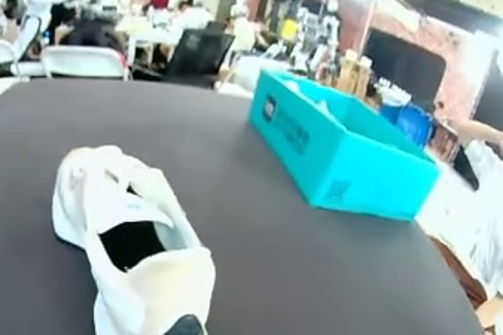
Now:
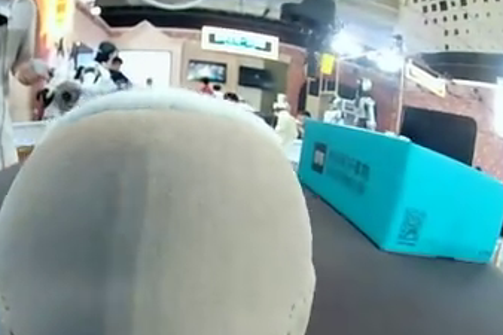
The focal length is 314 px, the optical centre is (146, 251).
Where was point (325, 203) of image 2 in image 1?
[269, 149]
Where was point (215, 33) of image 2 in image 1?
out of view
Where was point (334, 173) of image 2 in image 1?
[280, 127]
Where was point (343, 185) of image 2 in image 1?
[286, 140]
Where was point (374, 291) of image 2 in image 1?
[293, 245]
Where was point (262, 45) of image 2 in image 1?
out of view
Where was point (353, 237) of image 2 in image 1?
[288, 190]
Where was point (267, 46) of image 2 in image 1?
out of view
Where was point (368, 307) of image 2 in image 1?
[286, 259]
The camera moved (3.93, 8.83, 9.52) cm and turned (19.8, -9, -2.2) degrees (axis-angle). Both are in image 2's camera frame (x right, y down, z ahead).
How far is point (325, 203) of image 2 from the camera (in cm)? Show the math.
In image 1: (269, 149)
Lens distortion: too large to triangulate
Depth: about 48.1 cm
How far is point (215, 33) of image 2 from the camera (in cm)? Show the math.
In image 1: out of view, so can't triangulate
Depth: about 503.2 cm
